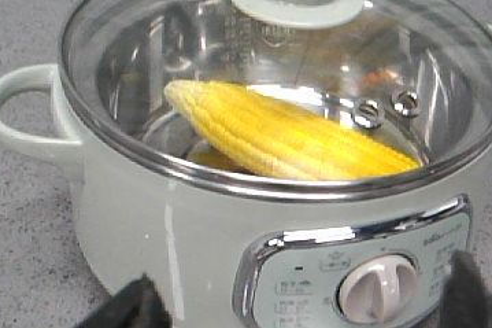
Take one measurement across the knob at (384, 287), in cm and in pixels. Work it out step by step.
True size ≈ 3.8 cm
Edge pixels: (342, 309), (415, 272)
Apparent size = √((415 − 342)² + (309 − 272)²) = 82 px
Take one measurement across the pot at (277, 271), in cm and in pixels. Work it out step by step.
True size ≈ 22.3 cm
Edge pixels: (63, 32), (453, 249)
Apparent size = √((453 − 63)² + (249 − 32)²) = 446 px
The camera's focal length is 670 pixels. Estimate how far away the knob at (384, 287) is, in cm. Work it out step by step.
Distance from the camera = focal length × true size ÷ apparent size = 670 × 3.8 ÷ 82 = 31.0 cm
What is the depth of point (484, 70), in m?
0.368
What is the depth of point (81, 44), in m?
0.346
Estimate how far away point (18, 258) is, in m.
0.409
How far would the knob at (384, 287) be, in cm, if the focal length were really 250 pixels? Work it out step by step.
Distance from the camera = focal length × true size ÷ apparent size = 250 × 3.8 ÷ 82 = 11.6 cm
